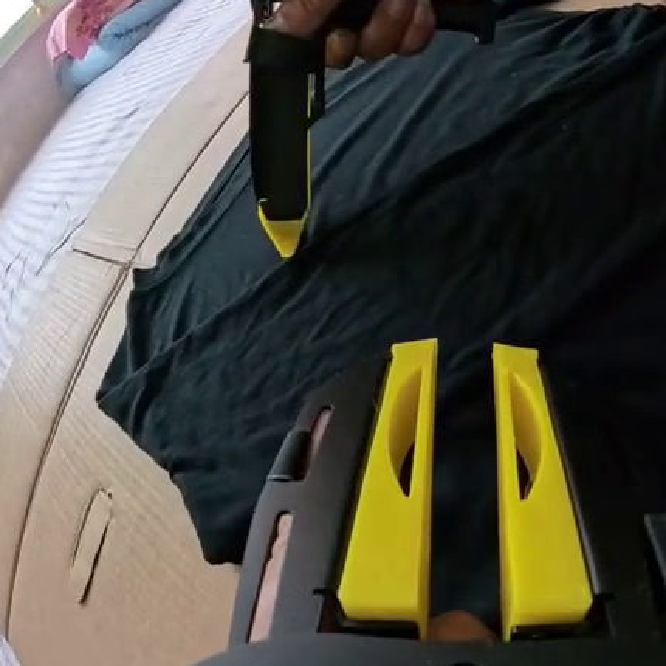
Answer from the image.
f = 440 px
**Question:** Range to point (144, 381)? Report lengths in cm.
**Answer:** About 38.8 cm.

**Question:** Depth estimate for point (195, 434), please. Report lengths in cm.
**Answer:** Approximately 33.1 cm.

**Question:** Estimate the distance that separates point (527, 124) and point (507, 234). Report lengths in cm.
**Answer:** Best guess: 10.3 cm.

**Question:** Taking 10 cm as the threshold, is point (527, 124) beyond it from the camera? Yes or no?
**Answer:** Yes

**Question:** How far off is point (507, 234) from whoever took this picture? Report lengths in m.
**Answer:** It's roughly 0.248 m from the lens.

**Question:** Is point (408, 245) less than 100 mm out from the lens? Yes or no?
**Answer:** No

